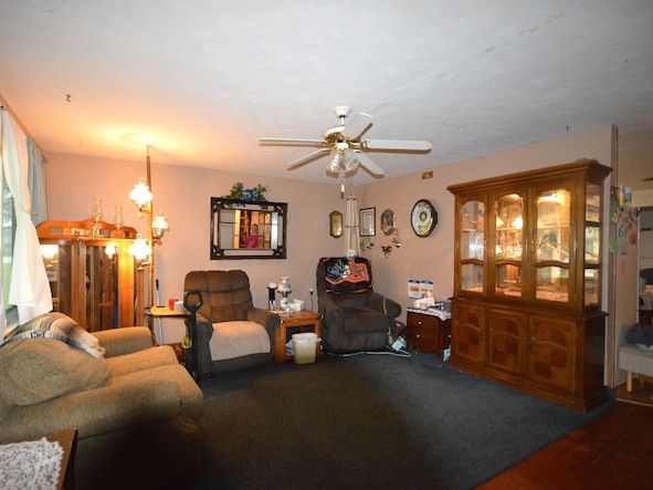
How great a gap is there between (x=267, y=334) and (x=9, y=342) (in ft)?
7.40

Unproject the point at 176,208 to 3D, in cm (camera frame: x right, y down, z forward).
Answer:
(-198, -48, 464)

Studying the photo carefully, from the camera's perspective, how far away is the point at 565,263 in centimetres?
300

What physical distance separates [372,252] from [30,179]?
432 centimetres

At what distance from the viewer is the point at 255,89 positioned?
2377 millimetres

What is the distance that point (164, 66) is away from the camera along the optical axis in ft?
6.89

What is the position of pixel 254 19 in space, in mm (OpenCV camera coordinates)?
(-335, -1055, 1635)

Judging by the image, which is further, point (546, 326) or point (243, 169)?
point (243, 169)

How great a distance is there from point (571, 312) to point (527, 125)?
1.66 m

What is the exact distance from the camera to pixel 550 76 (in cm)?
213

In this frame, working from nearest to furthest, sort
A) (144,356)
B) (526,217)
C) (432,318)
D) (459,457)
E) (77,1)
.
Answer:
1. (77,1)
2. (459,457)
3. (144,356)
4. (526,217)
5. (432,318)

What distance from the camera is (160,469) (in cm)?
186

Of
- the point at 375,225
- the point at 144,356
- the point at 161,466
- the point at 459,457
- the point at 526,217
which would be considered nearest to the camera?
the point at 161,466

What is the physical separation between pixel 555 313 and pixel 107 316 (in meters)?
4.29

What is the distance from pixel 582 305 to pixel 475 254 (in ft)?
3.85

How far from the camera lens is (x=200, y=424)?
2.64 metres

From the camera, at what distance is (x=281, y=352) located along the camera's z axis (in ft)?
13.0

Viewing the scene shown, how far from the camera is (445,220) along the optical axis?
4.47 m

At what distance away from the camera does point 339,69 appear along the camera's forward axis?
2.07 meters

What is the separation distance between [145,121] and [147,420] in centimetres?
239

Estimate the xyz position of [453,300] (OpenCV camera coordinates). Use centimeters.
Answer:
(143, 62, 386)

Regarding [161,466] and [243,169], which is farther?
[243,169]

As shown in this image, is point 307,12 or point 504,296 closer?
point 307,12
